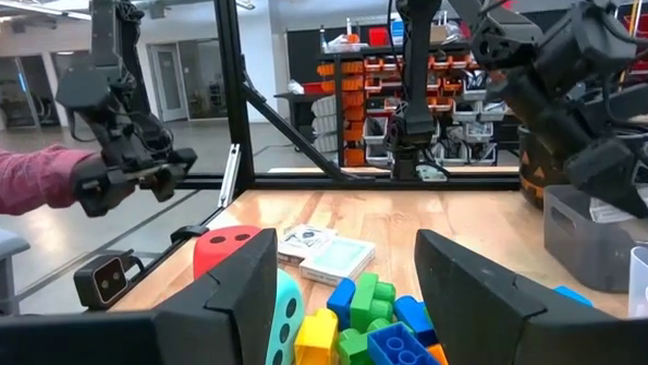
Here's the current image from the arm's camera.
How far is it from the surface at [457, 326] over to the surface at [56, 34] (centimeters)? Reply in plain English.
The estimated distance from the surface at [56, 34] to the surface at [457, 326] is 614.2cm.
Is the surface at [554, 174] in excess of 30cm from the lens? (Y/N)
Y
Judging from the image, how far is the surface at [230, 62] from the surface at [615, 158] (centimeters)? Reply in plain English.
Taking depth into account, the surface at [230, 62] and the surface at [615, 158] are 63.3cm apart.
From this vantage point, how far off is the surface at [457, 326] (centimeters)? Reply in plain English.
The surface at [457, 326] appears at a camera distance of 8.2cm.
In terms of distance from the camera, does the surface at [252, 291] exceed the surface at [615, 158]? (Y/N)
N
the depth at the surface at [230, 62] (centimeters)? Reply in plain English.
In camera coordinates, the surface at [230, 62] has a depth of 70.8cm.
